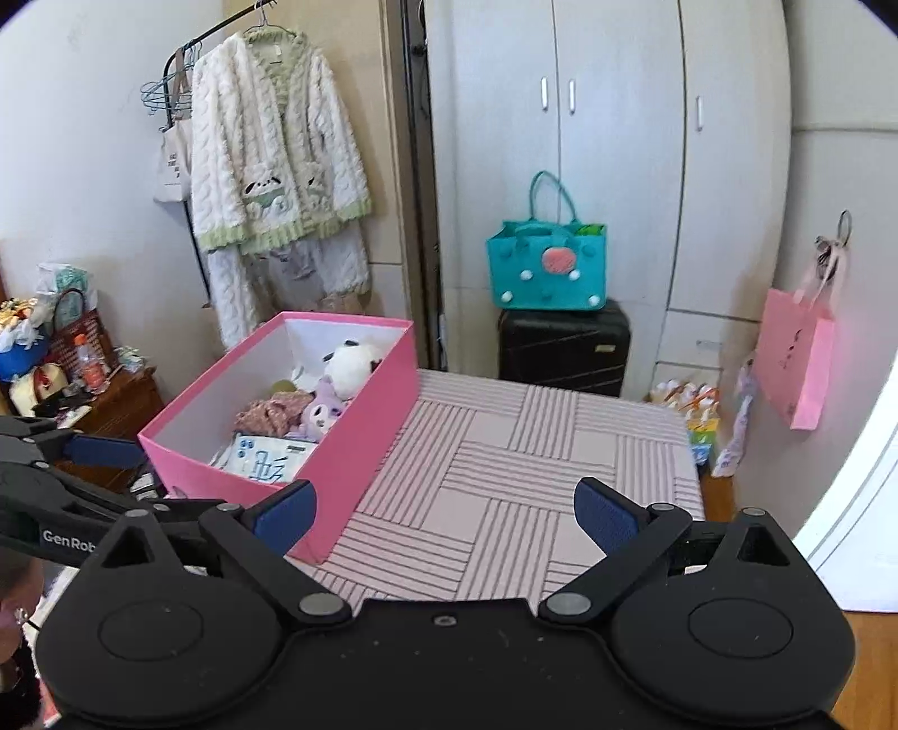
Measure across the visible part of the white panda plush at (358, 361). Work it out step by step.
True size ~ 6.8 cm
Endpoints: (332, 382), (376, 348)
Size in the image = sqrt((376 - 332)**2 + (382 - 348)**2) = 56 px
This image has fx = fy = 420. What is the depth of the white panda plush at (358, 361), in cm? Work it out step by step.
Distance = focal length * true size / size in the image = 420 * 6.8 / 56 = 51.0 cm
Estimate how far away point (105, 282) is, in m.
1.079
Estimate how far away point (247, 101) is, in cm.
79.9
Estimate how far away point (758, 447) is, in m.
1.001
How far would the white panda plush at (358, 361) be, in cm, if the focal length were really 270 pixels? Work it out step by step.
Distance = focal length * true size / size in the image = 270 * 6.8 / 56 = 32.8 cm
